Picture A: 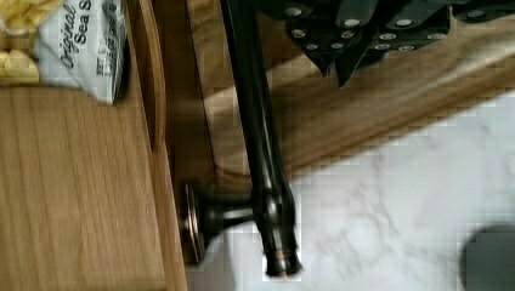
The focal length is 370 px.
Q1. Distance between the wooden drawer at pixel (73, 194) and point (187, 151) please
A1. 126 mm

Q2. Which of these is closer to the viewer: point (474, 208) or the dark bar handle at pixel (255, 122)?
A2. the dark bar handle at pixel (255, 122)

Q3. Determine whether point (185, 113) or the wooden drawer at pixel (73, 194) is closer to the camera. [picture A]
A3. point (185, 113)

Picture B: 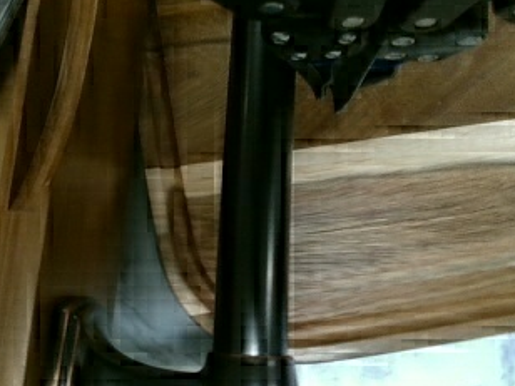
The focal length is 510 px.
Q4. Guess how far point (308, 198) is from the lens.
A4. 224 mm

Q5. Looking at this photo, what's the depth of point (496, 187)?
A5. 230 mm

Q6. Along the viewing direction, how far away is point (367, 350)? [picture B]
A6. 212 mm

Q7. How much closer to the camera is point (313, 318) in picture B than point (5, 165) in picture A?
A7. 106 mm

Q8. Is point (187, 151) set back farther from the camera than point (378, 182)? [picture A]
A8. no

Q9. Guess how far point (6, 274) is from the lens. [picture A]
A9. 314 mm

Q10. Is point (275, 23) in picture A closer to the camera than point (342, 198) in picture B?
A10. no

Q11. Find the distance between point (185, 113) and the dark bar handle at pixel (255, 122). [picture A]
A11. 55 mm

